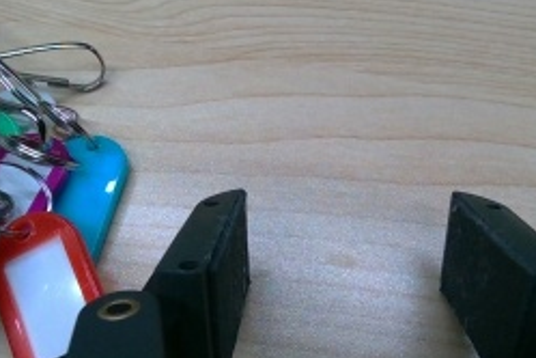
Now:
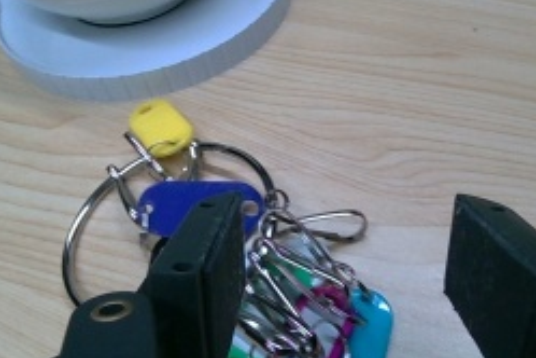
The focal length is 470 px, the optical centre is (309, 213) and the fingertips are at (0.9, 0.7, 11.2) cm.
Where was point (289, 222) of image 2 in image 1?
out of view
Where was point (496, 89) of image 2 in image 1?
out of view
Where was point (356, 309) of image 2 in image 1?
[74, 157]
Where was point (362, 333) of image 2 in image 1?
[80, 185]
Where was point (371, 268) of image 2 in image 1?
[107, 115]
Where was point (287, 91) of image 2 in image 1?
out of view
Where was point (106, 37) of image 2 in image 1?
out of view
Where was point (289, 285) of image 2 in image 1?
out of view
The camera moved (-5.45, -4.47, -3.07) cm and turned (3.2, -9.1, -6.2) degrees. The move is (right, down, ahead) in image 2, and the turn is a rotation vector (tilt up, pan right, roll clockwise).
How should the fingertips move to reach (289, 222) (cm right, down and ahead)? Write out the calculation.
In image 1: out of view, so can't triangulate
Depth: about 16.8 cm
Right of the camera = (x - centre x) * depth / focal length = (289 - 309) * 16.8 / 470 = -0.7 cm
Down from the camera = (y - centre y) * depth / focal length = (222 - 213) * 16.8 / 470 = 0.3 cm
From the fingertips = (right, down, depth) - fingertips = (-0.7, 0.3, 16.8) - (0.9, 0.7, 11.2) = (-1.6, -0.4, 5.6) cm
Between the fingers? no
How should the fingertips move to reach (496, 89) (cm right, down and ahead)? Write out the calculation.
In image 1: out of view, so can't triangulate
Depth: about 21.8 cm
Right of the camera = (x - centre x) * depth / focal length = (496 - 309) * 21.8 / 470 = 8.7 cm
Down from the camera = (y - centre y) * depth / focal length = (89 - 213) * 21.8 / 470 = -5.8 cm
From the fingertips = (right, down, depth) - fingertips = (8.7, -5.8, 21.8) - (0.9, 0.7, 11.2) = (7.8, -6.5, 10.6) cm
Between the fingers? no
